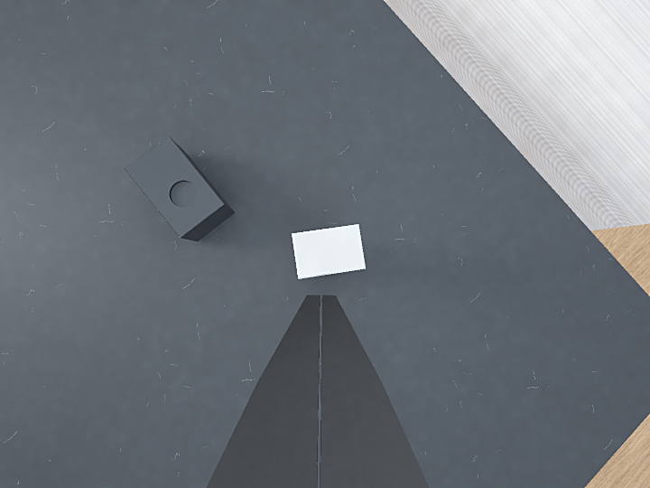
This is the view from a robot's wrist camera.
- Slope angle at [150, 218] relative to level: 0 deg
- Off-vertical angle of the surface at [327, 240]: 90 deg
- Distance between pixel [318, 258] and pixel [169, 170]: 5.9 in
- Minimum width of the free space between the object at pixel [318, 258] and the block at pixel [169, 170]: 2.4 in
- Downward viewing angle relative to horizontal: 84 deg
